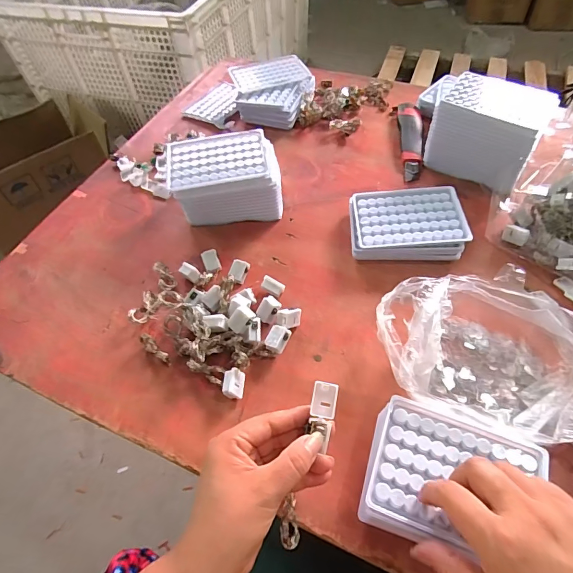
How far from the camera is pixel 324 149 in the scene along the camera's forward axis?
610 mm

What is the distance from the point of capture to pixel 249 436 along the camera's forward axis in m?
0.29

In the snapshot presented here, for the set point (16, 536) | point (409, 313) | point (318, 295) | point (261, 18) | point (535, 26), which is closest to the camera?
point (409, 313)

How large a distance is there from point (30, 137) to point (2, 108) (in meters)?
0.46

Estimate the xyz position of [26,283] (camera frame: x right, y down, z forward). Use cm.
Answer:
(-33.2, -0.3, 48.8)

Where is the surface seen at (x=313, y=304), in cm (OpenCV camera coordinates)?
(3.2, 2.2, 44.6)

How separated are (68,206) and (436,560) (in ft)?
1.98

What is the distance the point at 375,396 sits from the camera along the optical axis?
1.263ft

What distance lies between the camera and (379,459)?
0.32 metres

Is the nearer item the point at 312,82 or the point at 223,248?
the point at 223,248

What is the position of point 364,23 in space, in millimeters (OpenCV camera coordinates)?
(405, -1376, 2000)

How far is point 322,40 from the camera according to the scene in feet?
6.08

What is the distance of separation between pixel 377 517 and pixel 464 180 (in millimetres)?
445

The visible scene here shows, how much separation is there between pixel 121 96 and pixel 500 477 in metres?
1.34

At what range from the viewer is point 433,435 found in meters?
0.33

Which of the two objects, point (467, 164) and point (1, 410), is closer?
point (467, 164)

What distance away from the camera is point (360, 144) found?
2.004ft

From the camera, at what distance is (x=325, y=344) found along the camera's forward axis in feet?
1.36

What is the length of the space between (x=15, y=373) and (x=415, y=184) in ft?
1.82

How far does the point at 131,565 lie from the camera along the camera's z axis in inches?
10.51

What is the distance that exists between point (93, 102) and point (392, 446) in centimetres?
135.3

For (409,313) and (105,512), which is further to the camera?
(105,512)

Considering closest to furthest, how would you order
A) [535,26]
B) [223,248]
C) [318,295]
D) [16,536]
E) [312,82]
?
[318,295] → [223,248] → [312,82] → [16,536] → [535,26]
